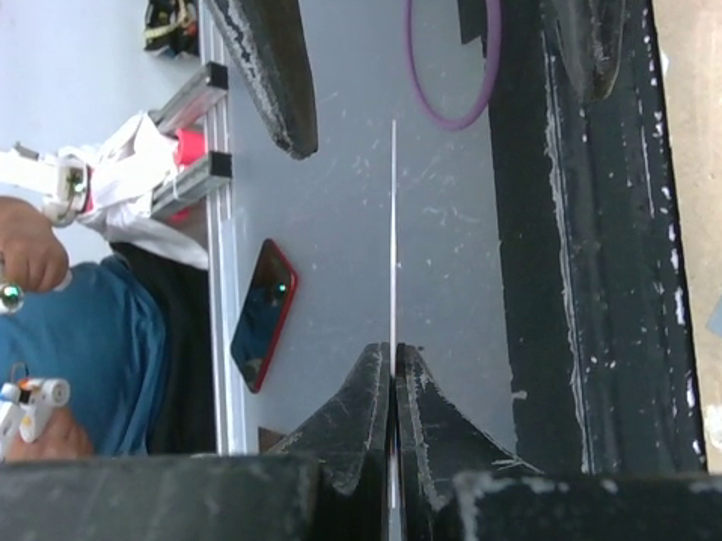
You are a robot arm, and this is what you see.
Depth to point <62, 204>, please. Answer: 906 millimetres.
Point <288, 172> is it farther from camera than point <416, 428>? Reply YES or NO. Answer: YES.
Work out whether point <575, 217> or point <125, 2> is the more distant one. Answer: Point <125, 2>.
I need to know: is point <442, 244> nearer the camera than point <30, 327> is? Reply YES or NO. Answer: YES.
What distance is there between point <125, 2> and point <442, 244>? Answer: 2417 millimetres.
